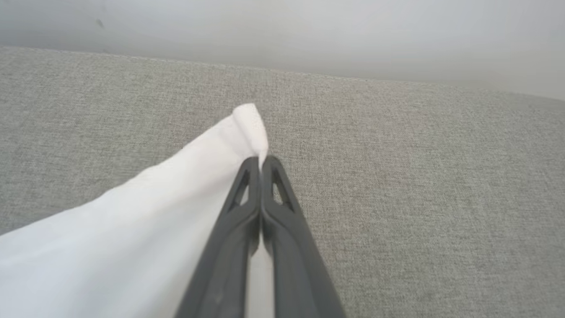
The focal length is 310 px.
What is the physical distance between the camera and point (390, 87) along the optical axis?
20.7 cm

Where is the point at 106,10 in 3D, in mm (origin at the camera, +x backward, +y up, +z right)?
(-295, 151, -180)

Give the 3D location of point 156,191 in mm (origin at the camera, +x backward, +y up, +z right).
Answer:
(-147, -16, -62)

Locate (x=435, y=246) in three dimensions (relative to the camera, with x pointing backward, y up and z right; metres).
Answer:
(-0.148, -0.042, 0.074)

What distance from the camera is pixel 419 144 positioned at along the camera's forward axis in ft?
0.591

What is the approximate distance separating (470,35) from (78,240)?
1.264 ft

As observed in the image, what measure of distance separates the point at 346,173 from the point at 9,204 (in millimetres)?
161

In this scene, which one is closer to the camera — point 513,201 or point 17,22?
point 513,201

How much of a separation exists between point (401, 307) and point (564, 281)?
9.3 centimetres

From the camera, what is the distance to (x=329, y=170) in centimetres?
16.1

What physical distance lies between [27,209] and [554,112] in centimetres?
33.5

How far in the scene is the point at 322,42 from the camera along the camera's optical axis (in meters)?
0.330

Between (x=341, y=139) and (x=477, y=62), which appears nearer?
(x=341, y=139)

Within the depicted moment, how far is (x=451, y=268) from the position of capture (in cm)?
14.4

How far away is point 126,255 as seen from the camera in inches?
5.30

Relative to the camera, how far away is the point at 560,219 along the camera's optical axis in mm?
170

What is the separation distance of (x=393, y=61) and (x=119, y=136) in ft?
1.009

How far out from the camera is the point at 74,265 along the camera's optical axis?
13.0 cm

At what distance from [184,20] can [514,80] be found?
399 mm

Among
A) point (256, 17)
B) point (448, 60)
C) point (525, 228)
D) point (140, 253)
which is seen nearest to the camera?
point (140, 253)

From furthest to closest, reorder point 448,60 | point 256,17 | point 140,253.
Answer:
point 448,60
point 256,17
point 140,253

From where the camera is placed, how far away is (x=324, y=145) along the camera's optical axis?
170 millimetres

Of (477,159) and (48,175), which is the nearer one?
(48,175)
